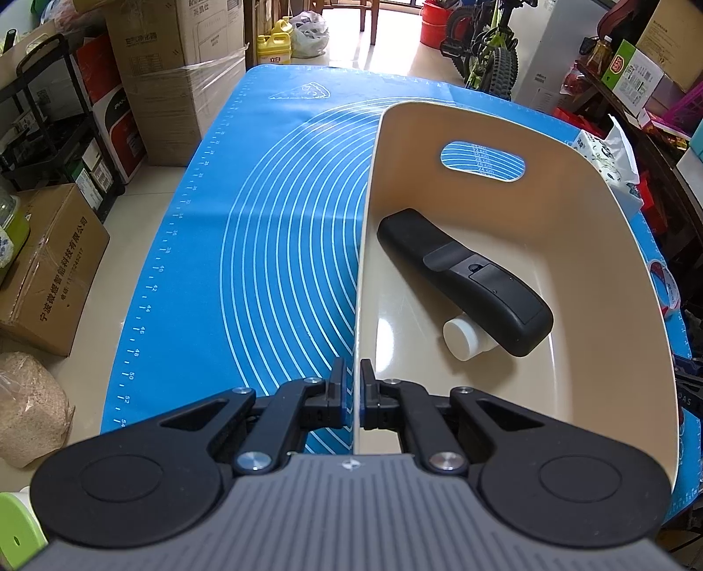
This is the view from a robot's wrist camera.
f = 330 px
Camera-to-pixel (171, 287) range?
Answer:
25.2 cm
Does the gap between the lens and pixel (581, 227) exceed 54 cm? Write 1 for yes and 0 for no.
Answer:
0
Along the viewing direction, how far away is pixel (511, 327)?
Answer:
19.9 cm
How far are pixel (373, 23) and pixel (171, 287) from each other?
Answer:
192.1 cm
Say the depth of pixel (466, 194).
Answer:
28.2 cm
Please compare pixel (143, 204) and pixel (394, 308) and say which is nearer to the camera.
Answer:
pixel (394, 308)
Distance from camera to pixel (373, 23): does it exceed 97 cm? Write 1 for yes and 0 for no.
Answer:
1
